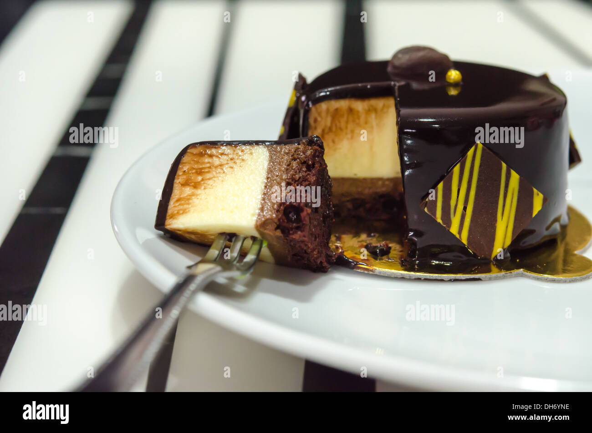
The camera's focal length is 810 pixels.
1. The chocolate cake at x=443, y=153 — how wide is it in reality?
Best guess: 90mm.
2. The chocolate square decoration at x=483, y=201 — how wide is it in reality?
Best guess: 30mm.
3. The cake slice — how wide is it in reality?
Best guess: 32mm.
